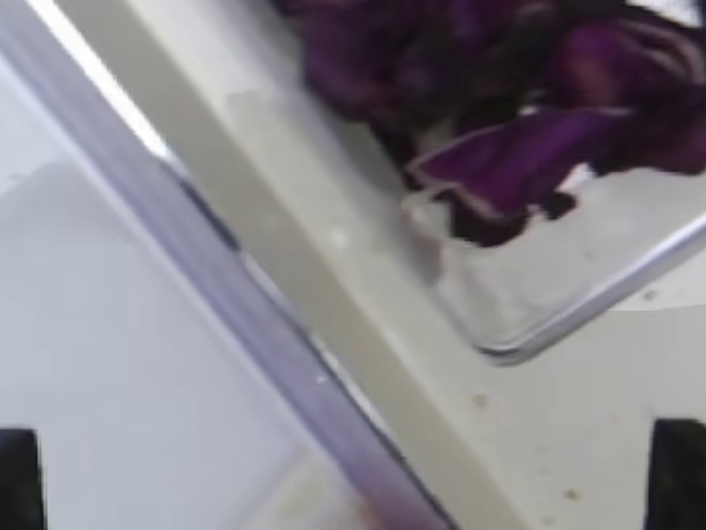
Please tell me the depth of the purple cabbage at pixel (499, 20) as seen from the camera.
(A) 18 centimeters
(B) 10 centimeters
A
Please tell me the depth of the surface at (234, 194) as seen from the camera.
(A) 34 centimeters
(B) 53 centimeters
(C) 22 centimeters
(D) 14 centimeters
C
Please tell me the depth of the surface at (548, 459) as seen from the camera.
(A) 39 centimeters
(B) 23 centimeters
B
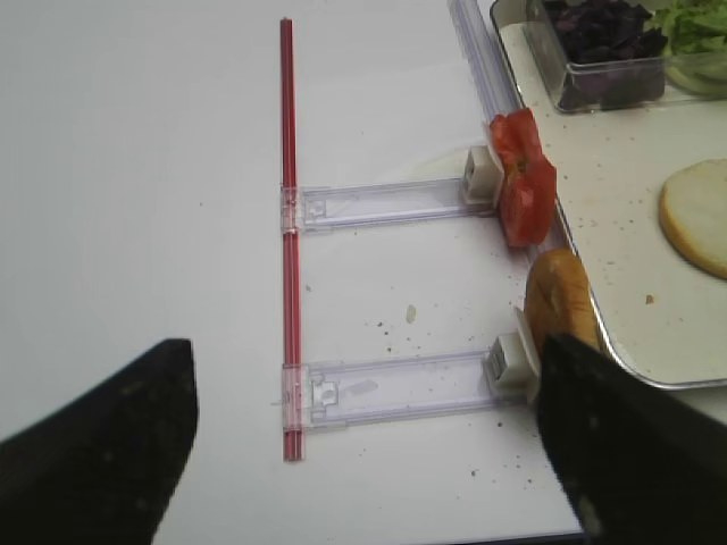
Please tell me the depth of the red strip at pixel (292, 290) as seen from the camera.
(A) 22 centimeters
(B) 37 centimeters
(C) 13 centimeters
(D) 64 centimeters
B
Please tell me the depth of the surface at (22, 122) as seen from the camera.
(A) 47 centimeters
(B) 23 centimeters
A
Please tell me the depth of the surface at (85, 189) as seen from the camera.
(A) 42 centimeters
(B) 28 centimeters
A
